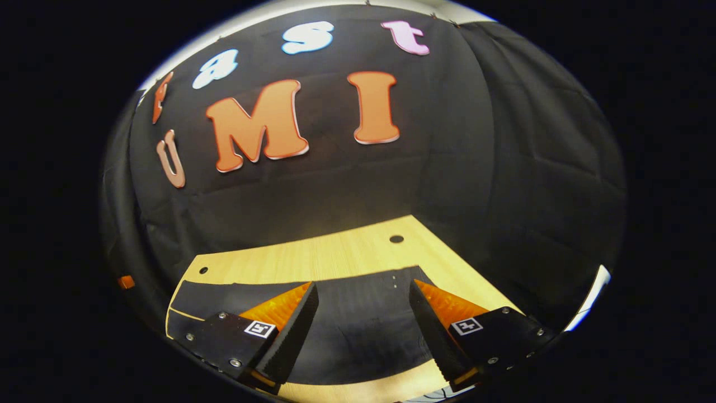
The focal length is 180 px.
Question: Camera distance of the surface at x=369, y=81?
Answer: I'd estimate 454 mm.

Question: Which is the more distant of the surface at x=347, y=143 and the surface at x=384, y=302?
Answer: The surface at x=347, y=143 is further away.

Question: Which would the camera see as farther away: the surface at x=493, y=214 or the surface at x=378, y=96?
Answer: The surface at x=493, y=214.

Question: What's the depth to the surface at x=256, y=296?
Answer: Around 422 mm.

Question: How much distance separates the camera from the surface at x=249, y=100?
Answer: It's 400 mm away.

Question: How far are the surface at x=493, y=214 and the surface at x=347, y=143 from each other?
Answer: Best guess: 731 mm.

